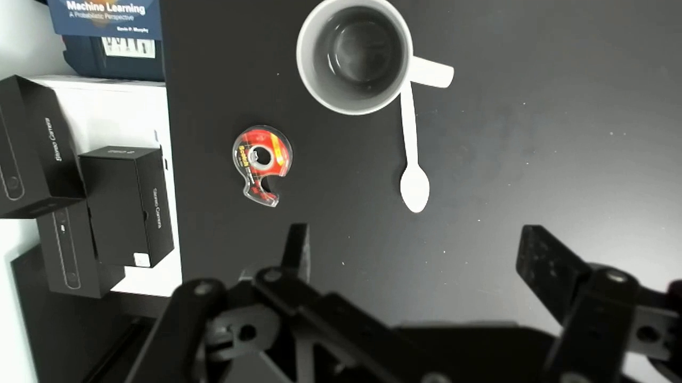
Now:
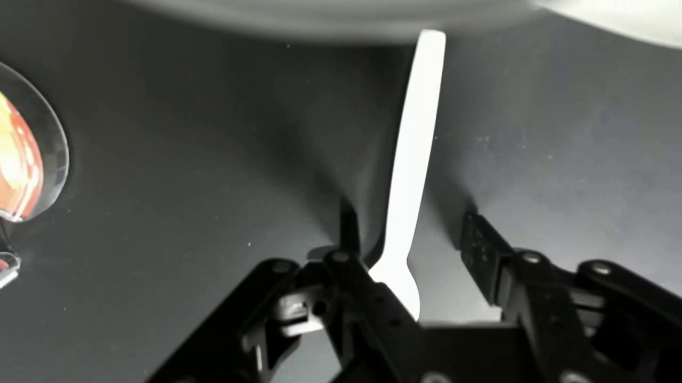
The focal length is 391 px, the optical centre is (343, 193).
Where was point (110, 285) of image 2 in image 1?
[310, 199]
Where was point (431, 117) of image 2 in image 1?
[412, 108]
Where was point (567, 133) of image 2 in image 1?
[467, 101]
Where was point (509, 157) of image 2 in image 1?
[447, 115]
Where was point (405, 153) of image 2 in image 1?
[406, 123]
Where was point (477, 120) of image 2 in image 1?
[430, 105]
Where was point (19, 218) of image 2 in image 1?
[283, 175]
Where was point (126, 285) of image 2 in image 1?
[316, 198]
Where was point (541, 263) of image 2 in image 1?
on the gripper
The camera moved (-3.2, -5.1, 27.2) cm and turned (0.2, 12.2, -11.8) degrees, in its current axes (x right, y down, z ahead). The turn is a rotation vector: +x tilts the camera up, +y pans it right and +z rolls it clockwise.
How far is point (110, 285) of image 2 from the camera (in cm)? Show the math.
In image 1: (310, 199)
Lens distortion: small
With the camera's turn undone = (310, 199) rotated by (-0.2, -12.2, 11.8) degrees = (223, 185)
Shift in x = 223 - 110 = 113 px
Pixels from centre = 223 - 343 = -120 px
Depth = (focal length * move right - pixels from centre * move ahead) / shift = (391 * (-3.2) - (-120) * 27.2) / 113 = (-1251.2 - (-3264)) / 113 = 2012.8 / 113 = 17.8 cm
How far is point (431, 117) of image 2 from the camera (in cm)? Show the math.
In image 1: (412, 108)
Lens distortion: small
With the camera's turn undone = (412, 108) rotated by (-0.2, -12.2, 11.8) degrees = (344, 118)
Shift in x = 344 - 431 = -87 px
Pixels from centre = 344 - 343 = 1 px
Depth = (focal length * move right - pixels from centre * move ahead) / shift = (391 * (-3.2) - 1 * 27.2) / (-87) = (-1251.2 - 27.2) / (-87) = -1278.4 / (-87) = 14.7 cm
